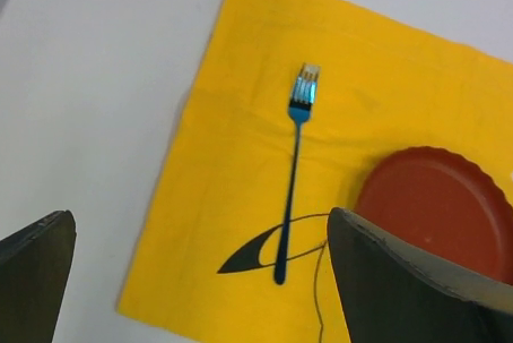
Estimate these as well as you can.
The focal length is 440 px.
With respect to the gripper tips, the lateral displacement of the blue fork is 10.5cm right.
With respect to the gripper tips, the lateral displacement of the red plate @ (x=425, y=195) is 22.3cm right.
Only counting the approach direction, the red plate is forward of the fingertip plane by 17.7cm.
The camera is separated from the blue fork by 44.1cm.
